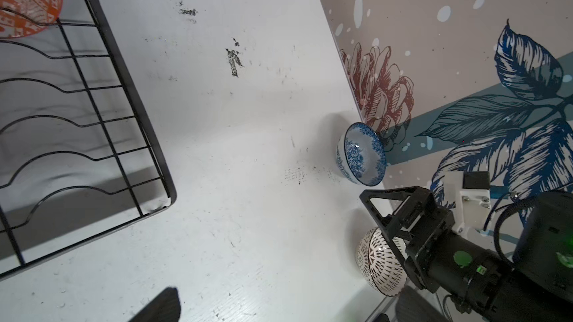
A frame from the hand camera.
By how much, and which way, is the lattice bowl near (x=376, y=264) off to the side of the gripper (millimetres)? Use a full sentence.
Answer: The lateral offset of the lattice bowl near (x=376, y=264) from the gripper fingertips is 171 millimetres to the right.
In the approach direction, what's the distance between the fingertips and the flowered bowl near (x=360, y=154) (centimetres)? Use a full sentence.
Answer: The flowered bowl near (x=360, y=154) lies ahead of the gripper tips, along the gripper axis, by 37.9 centimetres.
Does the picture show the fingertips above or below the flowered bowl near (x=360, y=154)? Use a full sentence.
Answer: In the picture, the fingertips are below the flowered bowl near (x=360, y=154).
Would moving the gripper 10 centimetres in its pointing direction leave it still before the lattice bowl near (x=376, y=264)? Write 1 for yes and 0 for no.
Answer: 1
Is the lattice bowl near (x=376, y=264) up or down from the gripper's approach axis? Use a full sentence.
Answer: In the gripper's own frame, the vertical direction toward the lattice bowl near (x=376, y=264) is down.
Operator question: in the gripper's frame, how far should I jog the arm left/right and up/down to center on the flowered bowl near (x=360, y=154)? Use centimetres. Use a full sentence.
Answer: The sideways and vertical offset from the gripper's axis to the flowered bowl near (x=360, y=154) is 16.4 centimetres to the right and 10.5 centimetres down.
